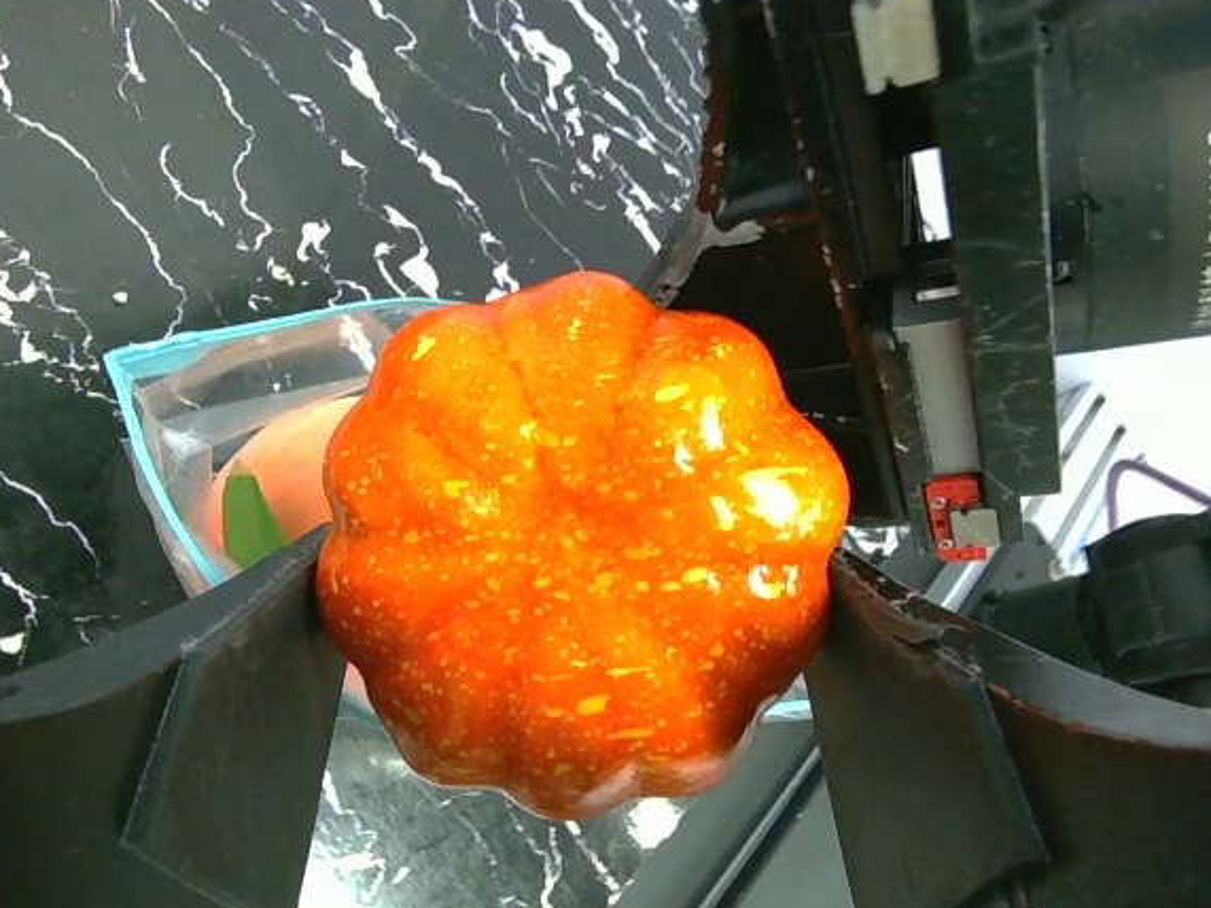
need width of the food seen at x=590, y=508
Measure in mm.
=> around 71 millimeters
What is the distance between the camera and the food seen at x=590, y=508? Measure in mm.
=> around 106 millimeters
